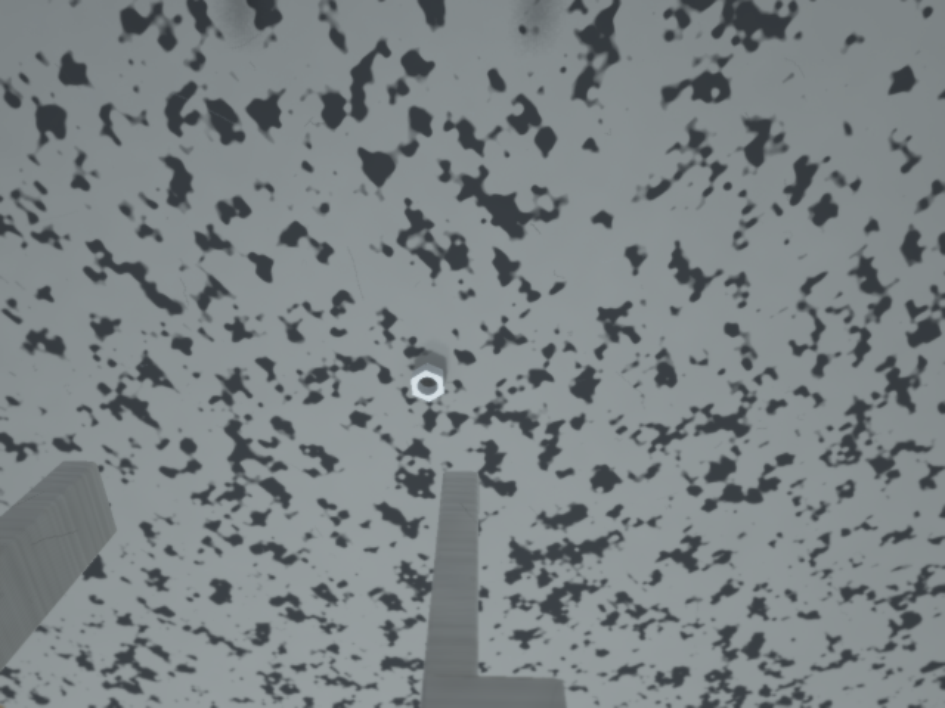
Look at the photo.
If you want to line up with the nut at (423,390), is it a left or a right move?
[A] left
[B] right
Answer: B
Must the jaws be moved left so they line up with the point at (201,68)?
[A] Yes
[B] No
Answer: A
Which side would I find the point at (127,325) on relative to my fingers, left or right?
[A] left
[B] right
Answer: A
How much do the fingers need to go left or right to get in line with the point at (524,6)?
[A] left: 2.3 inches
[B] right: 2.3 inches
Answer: B
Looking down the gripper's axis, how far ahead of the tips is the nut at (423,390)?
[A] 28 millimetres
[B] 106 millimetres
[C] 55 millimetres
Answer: B
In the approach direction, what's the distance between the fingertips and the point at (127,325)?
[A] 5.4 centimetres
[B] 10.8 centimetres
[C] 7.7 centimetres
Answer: B
